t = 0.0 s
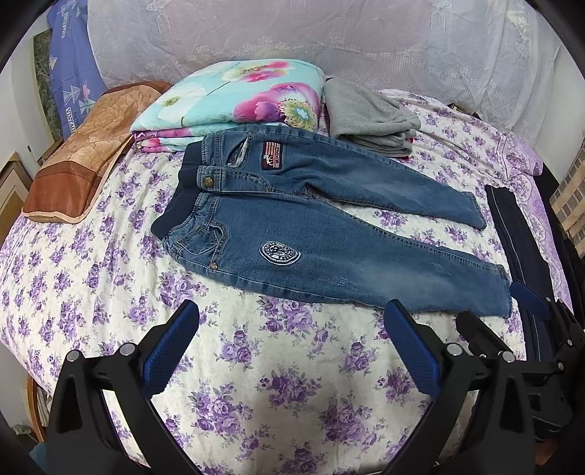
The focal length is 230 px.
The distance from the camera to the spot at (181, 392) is 20.3 cm.
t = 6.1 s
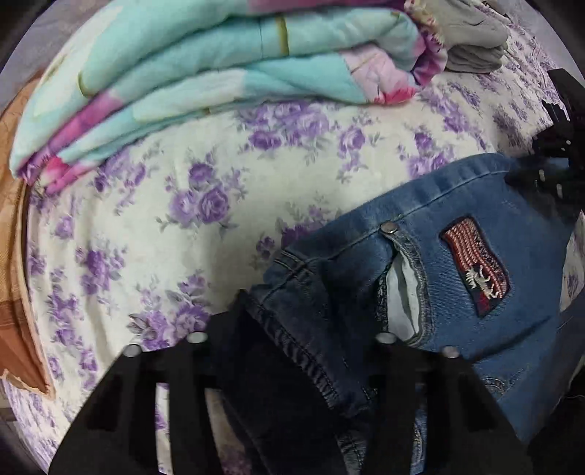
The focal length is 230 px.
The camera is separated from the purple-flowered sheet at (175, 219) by 12.5 cm.
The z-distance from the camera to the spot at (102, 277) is 11.4 cm.
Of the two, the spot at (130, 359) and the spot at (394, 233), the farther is the spot at (394, 233).
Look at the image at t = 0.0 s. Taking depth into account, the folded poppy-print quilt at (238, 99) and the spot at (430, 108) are 61.9 cm apart.
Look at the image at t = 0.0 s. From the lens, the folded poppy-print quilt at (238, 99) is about 39.1 cm away.
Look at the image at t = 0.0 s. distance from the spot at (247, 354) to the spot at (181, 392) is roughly 10.2 cm
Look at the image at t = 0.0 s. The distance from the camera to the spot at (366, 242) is 33.4 cm.
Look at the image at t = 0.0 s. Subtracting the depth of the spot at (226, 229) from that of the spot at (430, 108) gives 23.7 cm.
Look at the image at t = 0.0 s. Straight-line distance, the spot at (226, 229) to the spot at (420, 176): 42.7 cm.
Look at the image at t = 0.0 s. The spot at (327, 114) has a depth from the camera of 48.8 cm.
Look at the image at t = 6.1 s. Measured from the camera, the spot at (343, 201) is 12.7 cm away.
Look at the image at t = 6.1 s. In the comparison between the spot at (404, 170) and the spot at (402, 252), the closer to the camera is the spot at (402, 252).
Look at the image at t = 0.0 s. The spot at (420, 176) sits 43.6 cm from the camera.
